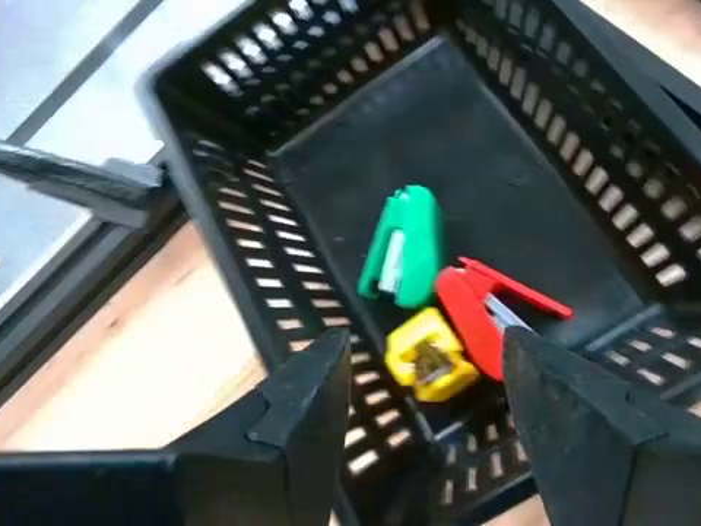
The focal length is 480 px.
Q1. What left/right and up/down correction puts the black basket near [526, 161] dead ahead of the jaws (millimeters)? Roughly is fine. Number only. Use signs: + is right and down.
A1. (+38, -32)

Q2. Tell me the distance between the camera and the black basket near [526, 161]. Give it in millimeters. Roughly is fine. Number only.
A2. 163

